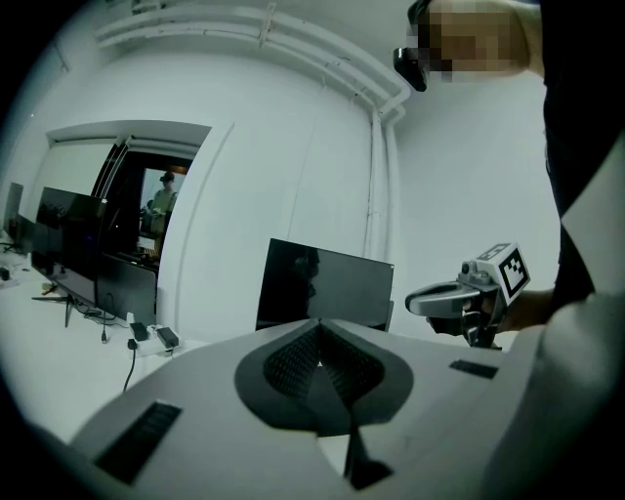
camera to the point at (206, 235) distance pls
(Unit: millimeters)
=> 588 millimeters, roughly.
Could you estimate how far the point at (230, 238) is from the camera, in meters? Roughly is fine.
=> 0.63 meters.
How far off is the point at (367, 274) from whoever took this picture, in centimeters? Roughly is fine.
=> Close to 64 centimeters.
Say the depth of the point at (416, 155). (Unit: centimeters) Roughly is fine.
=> I'd say 107 centimeters.
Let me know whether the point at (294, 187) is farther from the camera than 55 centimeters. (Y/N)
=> Y.
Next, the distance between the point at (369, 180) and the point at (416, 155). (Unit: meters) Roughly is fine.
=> Looks like 0.62 meters.
